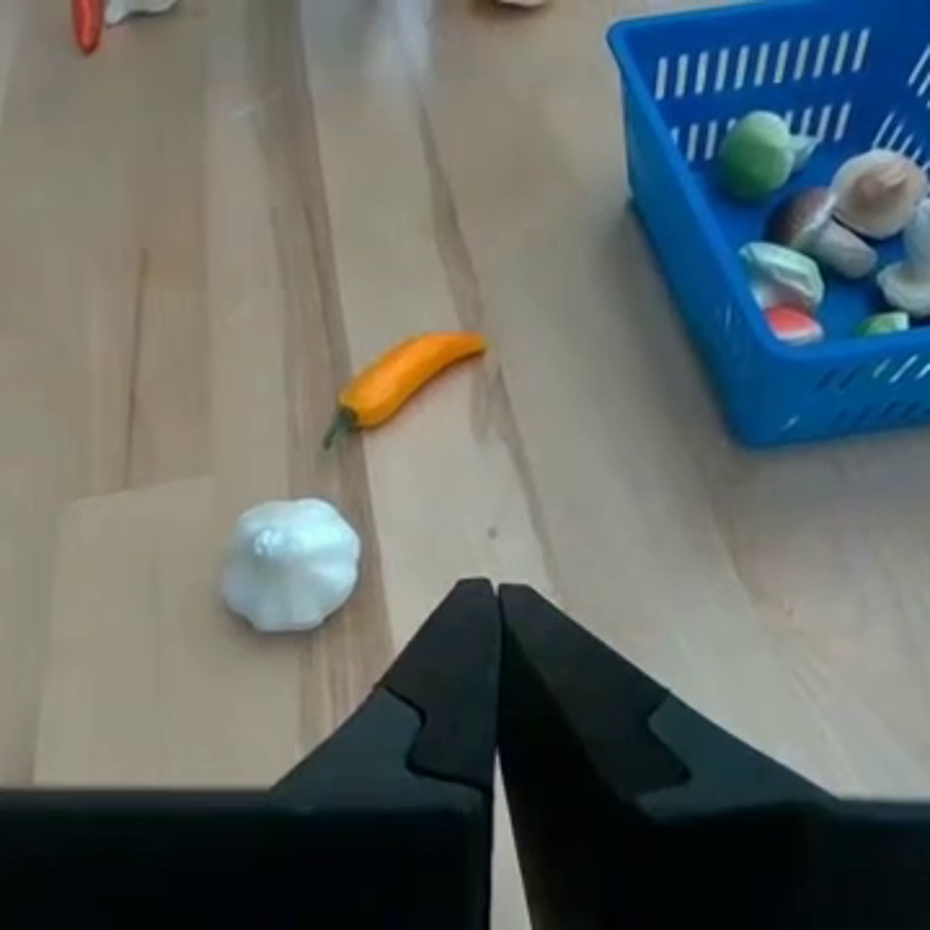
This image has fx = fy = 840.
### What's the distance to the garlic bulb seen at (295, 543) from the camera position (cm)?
I'd estimate 21 cm.

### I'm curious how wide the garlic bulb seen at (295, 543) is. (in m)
It measures about 0.03 m.

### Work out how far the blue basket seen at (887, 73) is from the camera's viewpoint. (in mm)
It's about 290 mm away.

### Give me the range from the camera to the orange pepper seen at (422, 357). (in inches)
10 in.

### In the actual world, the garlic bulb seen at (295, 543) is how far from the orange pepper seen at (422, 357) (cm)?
About 8 cm, straight-line.

